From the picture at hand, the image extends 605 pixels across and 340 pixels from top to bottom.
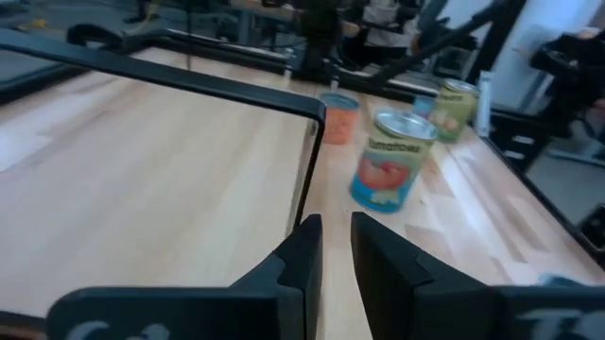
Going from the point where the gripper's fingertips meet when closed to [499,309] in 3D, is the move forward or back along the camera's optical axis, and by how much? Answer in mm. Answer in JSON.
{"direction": "back", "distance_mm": 74}

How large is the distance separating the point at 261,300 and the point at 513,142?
897 mm

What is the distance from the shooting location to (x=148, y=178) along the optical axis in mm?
313

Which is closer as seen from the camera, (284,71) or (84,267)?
(84,267)

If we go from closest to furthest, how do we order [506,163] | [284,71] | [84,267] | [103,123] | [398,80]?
1. [84,267]
2. [103,123]
3. [506,163]
4. [284,71]
5. [398,80]

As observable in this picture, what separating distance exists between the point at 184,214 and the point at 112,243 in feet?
0.199

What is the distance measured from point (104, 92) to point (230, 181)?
0.273 meters

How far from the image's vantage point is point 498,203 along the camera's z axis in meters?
0.421

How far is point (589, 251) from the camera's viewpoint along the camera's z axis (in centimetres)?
36.4

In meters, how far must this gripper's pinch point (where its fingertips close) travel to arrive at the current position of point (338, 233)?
0.202

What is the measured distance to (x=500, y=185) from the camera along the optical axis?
466 millimetres

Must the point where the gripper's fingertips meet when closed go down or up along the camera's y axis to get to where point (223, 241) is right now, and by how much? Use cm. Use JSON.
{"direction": "down", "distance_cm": 4.0}

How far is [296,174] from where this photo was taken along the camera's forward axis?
37.5 centimetres

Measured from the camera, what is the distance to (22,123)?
0.343m

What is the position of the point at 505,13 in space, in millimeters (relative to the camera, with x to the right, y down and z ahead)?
(419, -335, 636)

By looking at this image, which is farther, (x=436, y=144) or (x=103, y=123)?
(x=436, y=144)

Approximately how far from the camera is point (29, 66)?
1.388 feet

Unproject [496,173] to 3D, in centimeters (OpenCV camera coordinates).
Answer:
(31.4, 0.0, 49.9)

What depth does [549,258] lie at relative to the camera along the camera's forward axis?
1.123ft

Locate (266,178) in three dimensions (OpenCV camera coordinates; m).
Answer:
(-0.046, 0.006, 0.355)

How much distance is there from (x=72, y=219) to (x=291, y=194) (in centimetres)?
20.0

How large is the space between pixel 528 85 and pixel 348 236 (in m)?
4.304

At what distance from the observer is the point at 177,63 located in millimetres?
620

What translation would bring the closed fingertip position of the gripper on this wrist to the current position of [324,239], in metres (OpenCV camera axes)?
(0.008, 0.045, 0.186)

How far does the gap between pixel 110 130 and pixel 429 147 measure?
0.370 m

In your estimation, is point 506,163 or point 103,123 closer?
point 103,123

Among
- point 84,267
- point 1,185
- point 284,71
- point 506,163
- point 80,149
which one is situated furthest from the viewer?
point 284,71
